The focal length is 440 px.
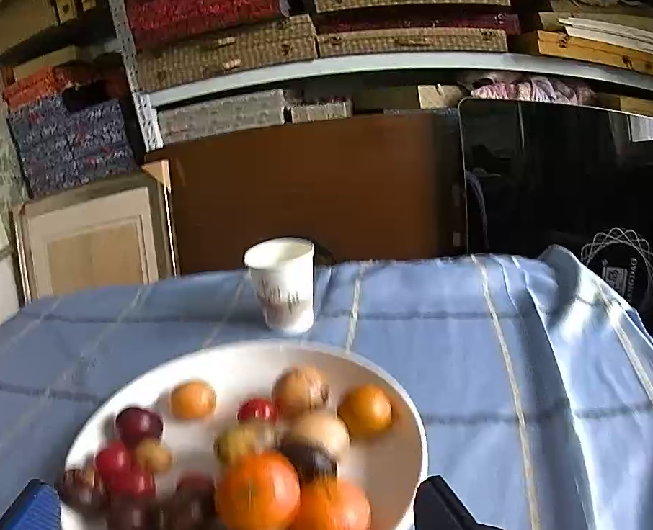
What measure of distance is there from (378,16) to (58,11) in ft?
3.466

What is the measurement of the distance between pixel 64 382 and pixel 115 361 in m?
0.065

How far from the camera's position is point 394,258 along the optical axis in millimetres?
1294

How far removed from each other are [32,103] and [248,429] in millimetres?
1634

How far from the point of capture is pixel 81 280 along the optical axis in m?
1.327

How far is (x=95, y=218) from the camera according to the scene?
1297 millimetres

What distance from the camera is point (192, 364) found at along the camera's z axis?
14.51 inches

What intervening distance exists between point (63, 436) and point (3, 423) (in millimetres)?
95

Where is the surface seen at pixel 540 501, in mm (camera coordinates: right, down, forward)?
(153, 145, 243)

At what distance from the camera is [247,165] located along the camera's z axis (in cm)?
126.6

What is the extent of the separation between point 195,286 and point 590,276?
1.707ft

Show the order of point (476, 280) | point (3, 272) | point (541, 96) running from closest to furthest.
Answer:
1. point (476, 280)
2. point (541, 96)
3. point (3, 272)

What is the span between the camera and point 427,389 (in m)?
0.363

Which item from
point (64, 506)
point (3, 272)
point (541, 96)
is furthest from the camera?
point (3, 272)

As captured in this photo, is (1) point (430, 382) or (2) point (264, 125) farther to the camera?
(2) point (264, 125)

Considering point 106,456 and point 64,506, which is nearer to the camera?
point 64,506

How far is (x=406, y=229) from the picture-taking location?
1.265m

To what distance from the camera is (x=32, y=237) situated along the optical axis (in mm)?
1329

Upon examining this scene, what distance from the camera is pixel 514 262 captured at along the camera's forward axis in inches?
22.02

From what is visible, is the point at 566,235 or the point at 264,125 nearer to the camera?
the point at 566,235

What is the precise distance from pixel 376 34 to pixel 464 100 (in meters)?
0.295

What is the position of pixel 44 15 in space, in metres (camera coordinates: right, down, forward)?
(-0.902, -0.959, 1.159)

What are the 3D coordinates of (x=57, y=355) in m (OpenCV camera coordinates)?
(-0.332, 0.103, 0.469)
